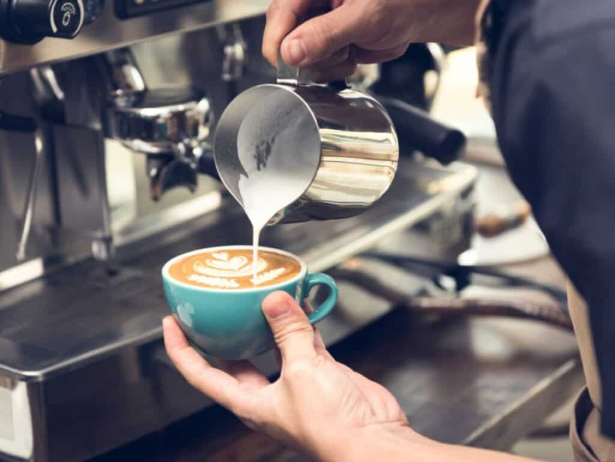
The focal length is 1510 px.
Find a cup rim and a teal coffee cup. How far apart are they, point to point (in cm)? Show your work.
Cup rim: at (233, 248), depth ≈ 102.5 cm
Teal coffee cup: at (236, 307), depth ≈ 94.9 cm
Gap across the image ≈ 3.7 cm
Depth gap = 102.5 - 94.9 = 7.6 cm
Distance = sqrt(gap across the image^2 + depth gap^2) = sqrt(3.7^2 + 7.6^2) = 8.5 cm
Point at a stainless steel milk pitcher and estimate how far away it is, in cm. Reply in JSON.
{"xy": [308, 146], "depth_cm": 99.0}
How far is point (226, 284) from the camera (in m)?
0.967
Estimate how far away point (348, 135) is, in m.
0.984
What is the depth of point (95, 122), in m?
1.148
